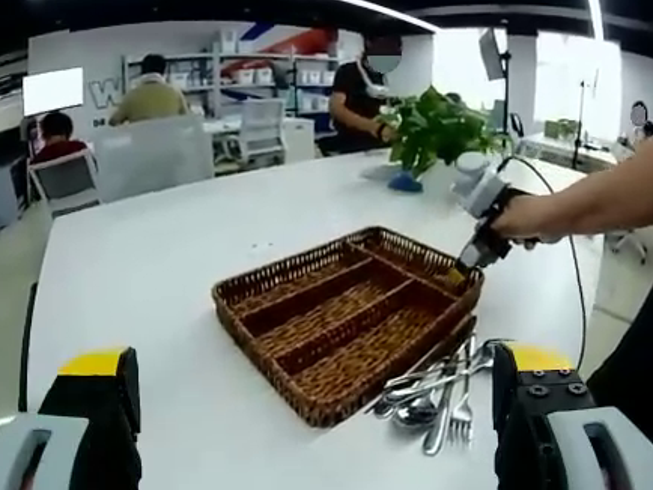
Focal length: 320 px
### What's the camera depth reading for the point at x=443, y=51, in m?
The z-distance from the camera to the point at x=443, y=51 is 4.92 meters.

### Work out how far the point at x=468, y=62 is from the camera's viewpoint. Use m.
Looking through the camera, the point at x=468, y=62 is about 4.59 meters away.

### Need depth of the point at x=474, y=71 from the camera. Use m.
The distance from the camera to the point at x=474, y=71 comes out to 4.57 meters.

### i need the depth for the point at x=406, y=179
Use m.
The point at x=406, y=179 is at a depth of 0.99 meters.

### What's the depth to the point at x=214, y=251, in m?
Measured from the camera, the point at x=214, y=251 is 0.62 meters away.

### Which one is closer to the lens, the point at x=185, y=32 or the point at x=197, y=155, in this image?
For the point at x=185, y=32 versus the point at x=197, y=155, closer to the camera is the point at x=197, y=155.

